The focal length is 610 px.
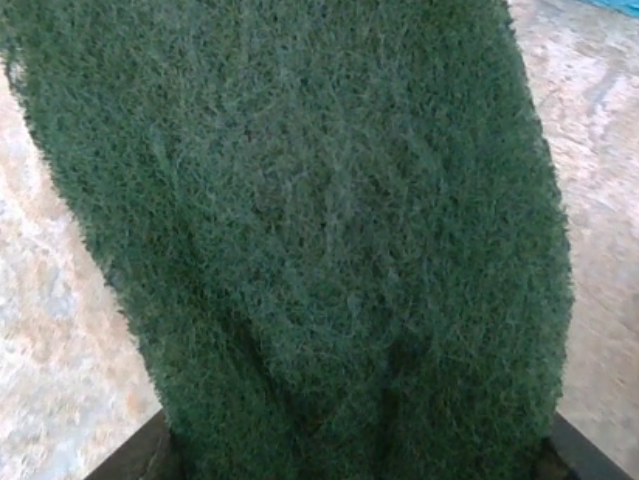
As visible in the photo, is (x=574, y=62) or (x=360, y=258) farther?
(x=574, y=62)

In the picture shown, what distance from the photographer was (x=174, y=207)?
0.249 feet

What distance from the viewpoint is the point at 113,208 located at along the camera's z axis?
2.98 inches

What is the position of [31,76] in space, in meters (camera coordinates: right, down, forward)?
(-0.035, -0.020, 0.074)

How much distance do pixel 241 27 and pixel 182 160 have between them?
18mm

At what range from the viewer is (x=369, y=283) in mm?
77

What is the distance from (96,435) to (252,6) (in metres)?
0.131

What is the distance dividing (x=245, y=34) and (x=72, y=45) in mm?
22

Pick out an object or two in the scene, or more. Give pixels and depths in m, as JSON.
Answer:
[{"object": "held green sponge", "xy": [275, 179], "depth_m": 0.074}]

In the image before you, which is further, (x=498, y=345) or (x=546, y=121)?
(x=546, y=121)

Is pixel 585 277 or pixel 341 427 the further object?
pixel 585 277

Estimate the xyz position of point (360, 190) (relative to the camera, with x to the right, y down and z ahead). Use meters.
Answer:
(0.005, -0.006, 0.074)

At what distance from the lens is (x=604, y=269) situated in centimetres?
15.5

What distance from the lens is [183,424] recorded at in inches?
3.08

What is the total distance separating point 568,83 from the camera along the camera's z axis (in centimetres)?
16.8

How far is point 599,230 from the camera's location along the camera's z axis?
15.7 cm

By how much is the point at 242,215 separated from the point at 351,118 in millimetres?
18

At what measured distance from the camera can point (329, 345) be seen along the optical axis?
0.078 metres
